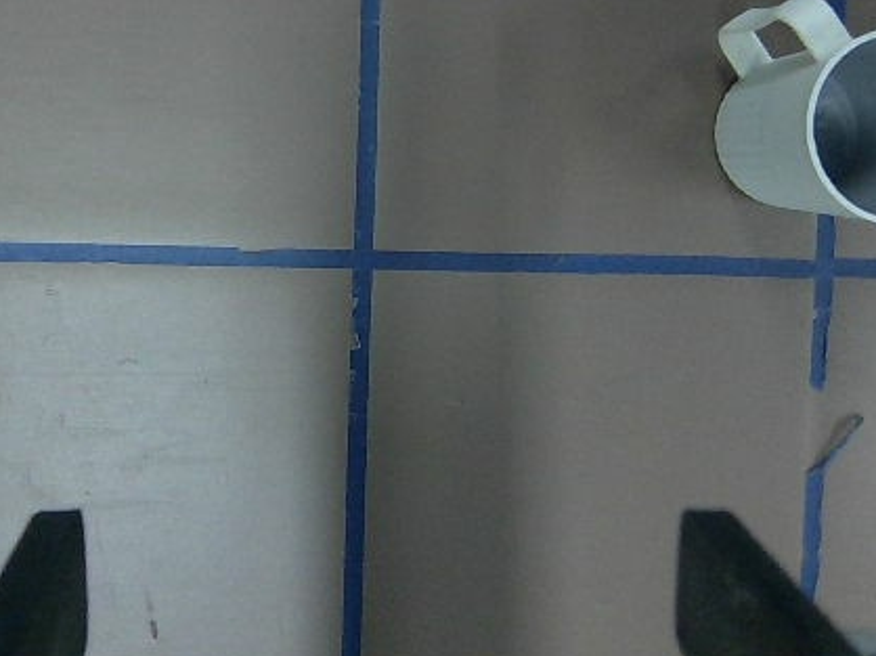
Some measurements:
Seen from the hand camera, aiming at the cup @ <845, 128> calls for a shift up.
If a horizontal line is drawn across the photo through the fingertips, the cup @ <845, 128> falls above it.
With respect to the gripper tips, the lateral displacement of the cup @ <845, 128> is 27 centimetres right.
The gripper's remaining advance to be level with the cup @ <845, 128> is 35 centimetres.
